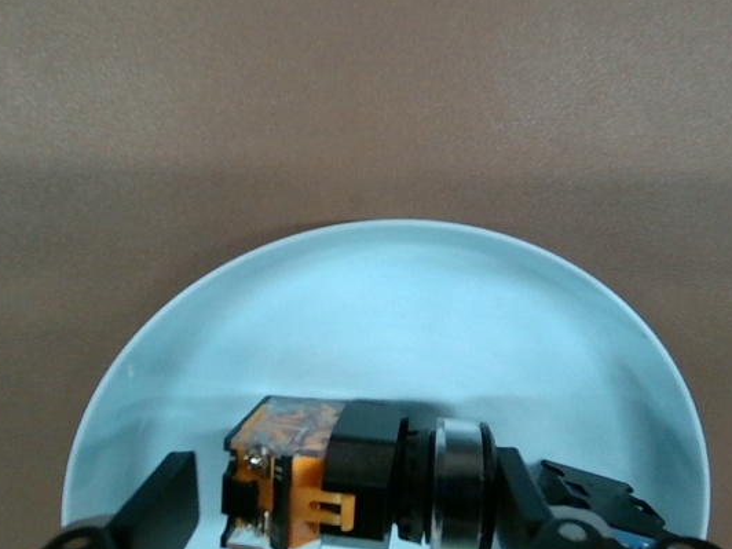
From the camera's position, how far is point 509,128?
0.15 m

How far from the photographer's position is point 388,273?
15.2 centimetres

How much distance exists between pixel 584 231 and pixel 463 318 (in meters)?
0.04

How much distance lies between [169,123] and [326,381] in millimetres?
86

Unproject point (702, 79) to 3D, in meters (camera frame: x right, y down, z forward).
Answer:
(0.096, -0.056, 0.146)

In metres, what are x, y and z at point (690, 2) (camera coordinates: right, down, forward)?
(0.089, -0.075, 0.142)

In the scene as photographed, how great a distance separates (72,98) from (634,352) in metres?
0.17

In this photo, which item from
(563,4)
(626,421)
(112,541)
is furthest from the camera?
(626,421)

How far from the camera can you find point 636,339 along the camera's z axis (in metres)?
0.15

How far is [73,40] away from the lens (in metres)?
0.14

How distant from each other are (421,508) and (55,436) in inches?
4.49

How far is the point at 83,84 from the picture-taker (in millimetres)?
143

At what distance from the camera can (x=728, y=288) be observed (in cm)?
16.0

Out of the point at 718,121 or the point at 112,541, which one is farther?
the point at 718,121

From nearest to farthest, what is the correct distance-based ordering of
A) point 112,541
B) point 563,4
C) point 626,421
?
point 112,541
point 563,4
point 626,421

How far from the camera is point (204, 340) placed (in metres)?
0.15

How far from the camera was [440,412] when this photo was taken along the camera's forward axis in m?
0.16

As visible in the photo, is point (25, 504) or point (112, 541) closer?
point (112, 541)

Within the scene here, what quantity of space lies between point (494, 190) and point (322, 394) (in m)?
0.08

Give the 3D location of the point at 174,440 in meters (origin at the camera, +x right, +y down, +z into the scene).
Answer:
(-0.057, 0.050, 0.162)

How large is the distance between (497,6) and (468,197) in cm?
5.2

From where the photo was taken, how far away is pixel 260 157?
148 millimetres
